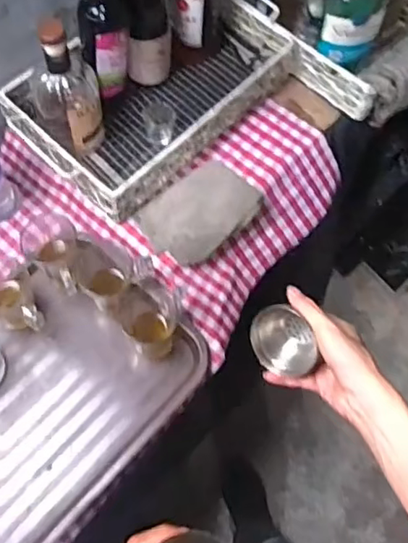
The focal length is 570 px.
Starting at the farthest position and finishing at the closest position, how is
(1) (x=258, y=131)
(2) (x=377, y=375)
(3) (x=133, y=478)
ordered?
(3) (x=133, y=478), (1) (x=258, y=131), (2) (x=377, y=375)

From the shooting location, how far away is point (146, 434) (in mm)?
783

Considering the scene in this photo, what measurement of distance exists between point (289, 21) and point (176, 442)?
94.9 cm

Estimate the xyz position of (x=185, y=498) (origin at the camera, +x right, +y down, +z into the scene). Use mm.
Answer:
(-42, 503, 1356)

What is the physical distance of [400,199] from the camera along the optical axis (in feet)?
3.979

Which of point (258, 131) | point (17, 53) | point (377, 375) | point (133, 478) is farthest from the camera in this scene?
point (133, 478)

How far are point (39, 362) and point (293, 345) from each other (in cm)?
38.1

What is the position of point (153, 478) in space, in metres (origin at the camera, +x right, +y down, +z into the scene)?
(-0.115, 0.455, 1.341)

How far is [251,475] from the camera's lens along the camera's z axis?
139.4 cm

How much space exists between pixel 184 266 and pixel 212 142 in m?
0.208

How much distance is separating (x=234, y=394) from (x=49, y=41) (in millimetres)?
972

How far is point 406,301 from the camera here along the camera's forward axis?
153.1 centimetres

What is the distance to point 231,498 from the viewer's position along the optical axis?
1.375m

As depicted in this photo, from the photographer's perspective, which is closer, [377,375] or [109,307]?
[377,375]

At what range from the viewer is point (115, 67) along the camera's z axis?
0.803 m

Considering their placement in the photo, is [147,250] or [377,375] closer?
[377,375]

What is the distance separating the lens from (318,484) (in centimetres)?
138.7

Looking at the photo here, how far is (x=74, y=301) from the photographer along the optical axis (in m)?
0.823

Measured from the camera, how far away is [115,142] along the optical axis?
2.883 ft

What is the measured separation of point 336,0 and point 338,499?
3.532ft

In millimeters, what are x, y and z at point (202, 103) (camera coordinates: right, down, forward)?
(-2, -276, 915)

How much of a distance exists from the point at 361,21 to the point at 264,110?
198 mm
